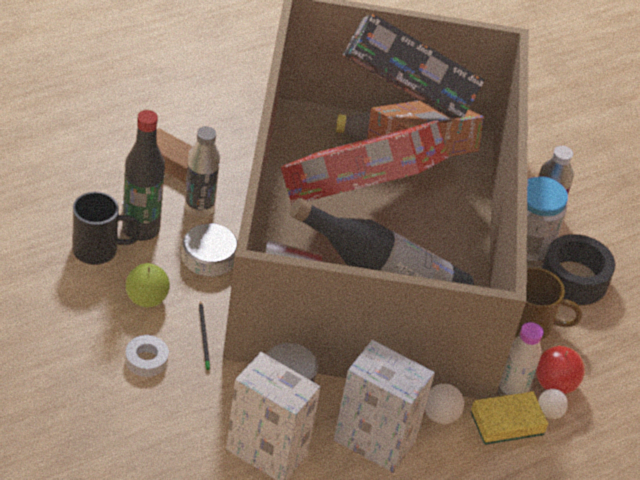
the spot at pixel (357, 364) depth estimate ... 2.12 m
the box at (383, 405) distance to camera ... 2.12 m
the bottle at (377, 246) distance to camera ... 2.29 m
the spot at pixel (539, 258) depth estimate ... 2.51 m
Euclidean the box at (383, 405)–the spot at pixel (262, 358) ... 0.17 m
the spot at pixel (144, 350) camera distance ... 2.29 m
